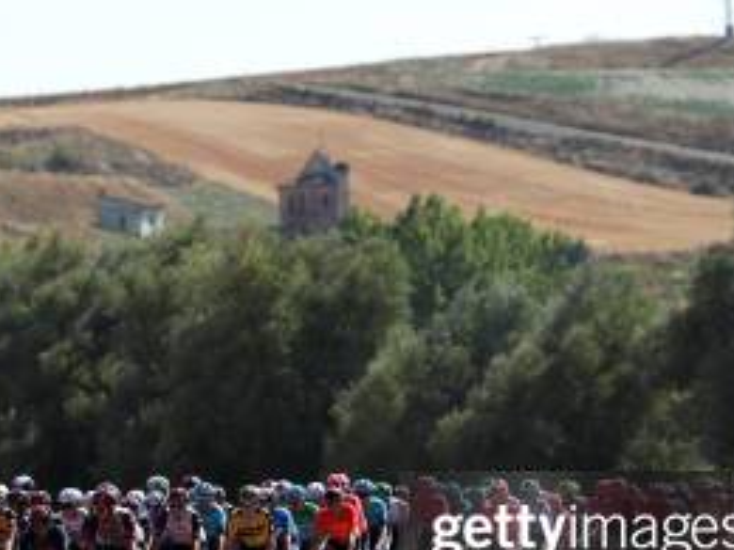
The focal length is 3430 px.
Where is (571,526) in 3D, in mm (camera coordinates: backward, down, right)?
(-36421, 2666, 2171)

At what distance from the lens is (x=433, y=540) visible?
38.3 metres

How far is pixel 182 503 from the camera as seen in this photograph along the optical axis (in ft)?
124

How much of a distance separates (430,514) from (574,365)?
38.7m

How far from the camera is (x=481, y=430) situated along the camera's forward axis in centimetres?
7720

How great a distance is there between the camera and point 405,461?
79874mm

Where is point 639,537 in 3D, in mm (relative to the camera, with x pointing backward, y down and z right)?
(-35661, 2726, 2827)

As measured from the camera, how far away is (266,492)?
3875 centimetres

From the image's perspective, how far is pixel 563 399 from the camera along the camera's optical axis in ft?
253

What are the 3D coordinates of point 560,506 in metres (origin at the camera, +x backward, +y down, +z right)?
(-36.77, 2.48, 2.07)

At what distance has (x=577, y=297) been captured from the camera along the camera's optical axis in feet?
260

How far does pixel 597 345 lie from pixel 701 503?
134 ft

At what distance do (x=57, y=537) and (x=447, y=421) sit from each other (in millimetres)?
42000

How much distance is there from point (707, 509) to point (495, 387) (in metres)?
41.9

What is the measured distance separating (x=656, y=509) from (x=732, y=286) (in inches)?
1514

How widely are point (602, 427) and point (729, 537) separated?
40.6 meters

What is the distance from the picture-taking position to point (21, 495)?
37.2 metres

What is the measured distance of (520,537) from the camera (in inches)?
1444
